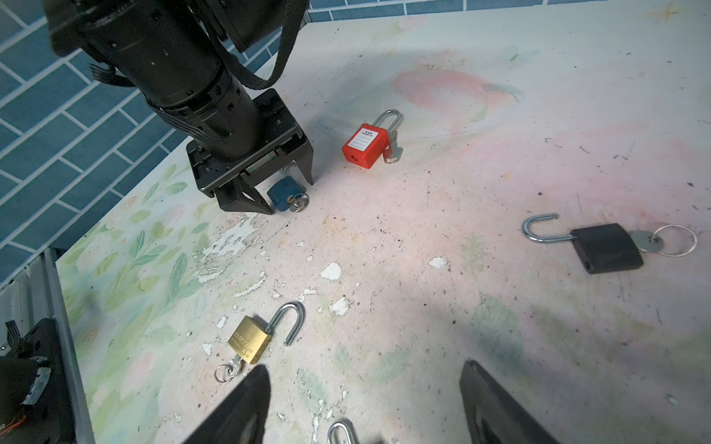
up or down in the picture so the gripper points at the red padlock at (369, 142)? Up from the camera's view.
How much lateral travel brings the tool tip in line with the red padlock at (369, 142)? From here, 12 mm right.
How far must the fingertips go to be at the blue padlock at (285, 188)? Around 253 mm to the blue padlock at (285, 188).
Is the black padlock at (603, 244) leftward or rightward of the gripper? Right, that's it.
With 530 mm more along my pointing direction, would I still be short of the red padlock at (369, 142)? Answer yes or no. No
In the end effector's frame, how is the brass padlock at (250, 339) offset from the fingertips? Move 99 mm left, 97 mm down and 102 mm forward.
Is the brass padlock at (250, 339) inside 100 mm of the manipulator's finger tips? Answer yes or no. No
